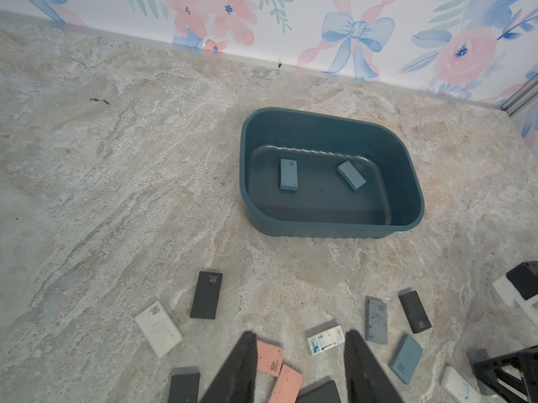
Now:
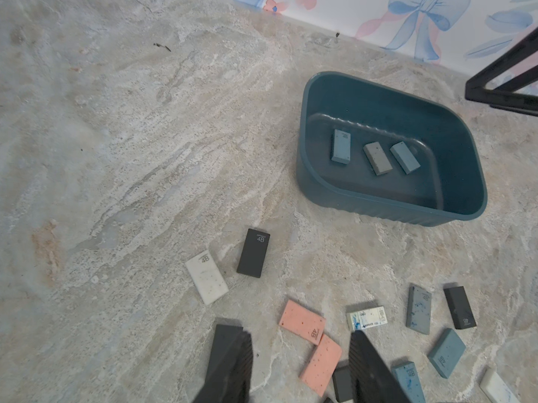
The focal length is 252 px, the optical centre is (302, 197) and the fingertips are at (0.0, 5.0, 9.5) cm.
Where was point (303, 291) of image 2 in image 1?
[260, 324]
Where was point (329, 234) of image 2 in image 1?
[284, 262]
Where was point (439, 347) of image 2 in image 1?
[397, 355]
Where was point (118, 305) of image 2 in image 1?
[64, 376]
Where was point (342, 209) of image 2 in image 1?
[293, 236]
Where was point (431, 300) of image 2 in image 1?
[386, 309]
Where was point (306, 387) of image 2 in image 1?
out of view
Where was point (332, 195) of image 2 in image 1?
[278, 227]
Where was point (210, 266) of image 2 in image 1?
[161, 317]
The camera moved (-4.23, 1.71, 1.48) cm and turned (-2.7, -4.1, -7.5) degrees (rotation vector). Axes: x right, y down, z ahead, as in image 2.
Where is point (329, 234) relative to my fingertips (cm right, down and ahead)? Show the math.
Same point in image 1: (284, 262)
Lens distortion: small
Corrected for the turn = (284, 262) rotated by (2.7, 4.1, 7.5) degrees = (295, 248)
Shift in x = 295 − 329 = -34 px
Pixels from centre = 295 − 302 = -7 px
Depth = (focal length × move right − pixels from centre × move ahead) ÷ shift = (252 × (-4.23) − (-7) × 1.48) ÷ (-34) = (-1065.96 − (-10.36)) ÷ (-34) = -1055.6 ÷ (-34) = 31.0 cm
Right of the camera ≈ 3.3 cm
Down from the camera ≈ 4.3 cm
Offset = (right, down, depth) − fingertips = (3.3, 4.3, 31.0) − (0.0, 5.0, 9.5) = (3.3, -0.7, 21.5) cm
If I closed now, would that point be between the fingertips? no
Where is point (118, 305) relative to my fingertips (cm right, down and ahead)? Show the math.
Same point in image 1: (64, 376)
Lens distortion: small
Corrected for the turn = (64, 376) rotated by (2.7, 4.1, 7.5) degrees = (84, 320)
Shift in x = 84 − 118 = -34 px
Pixels from centre = 84 − 302 = -218 px
Depth = (focal length × move right − pixels from centre × move ahead) ÷ shift = (252 × (-4.23) − (-218) × 1.48) ÷ (-34) = (-1065.96 − (-322.64)) ÷ (-34) = -743.32 ÷ (-34) = 21.9 cm
Right of the camera ≈ -16.0 cm
Down from the camera ≈ 8.9 cm
Offset = (right, down, depth) − fingertips = (-16.0, 8.9, 21.9) − (0.0, 5.0, 9.5) = (-16.0, 3.9, 12.4) cm
If I closed now, would that point be between the fingertips? no
